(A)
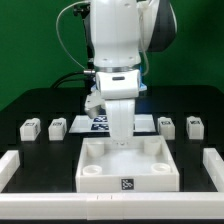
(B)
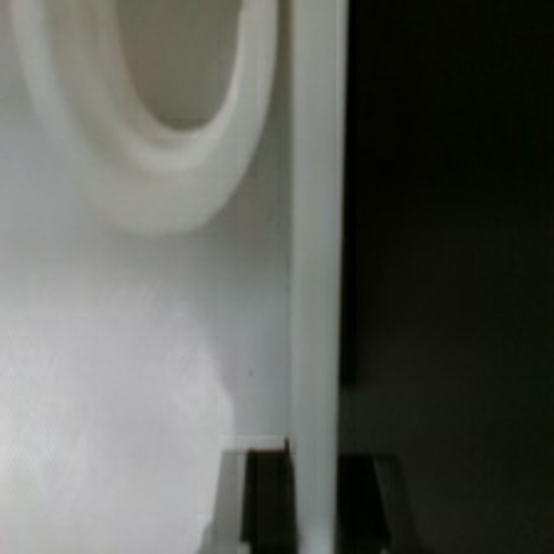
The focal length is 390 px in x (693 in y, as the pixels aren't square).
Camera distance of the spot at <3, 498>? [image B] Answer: 13.0 centimeters
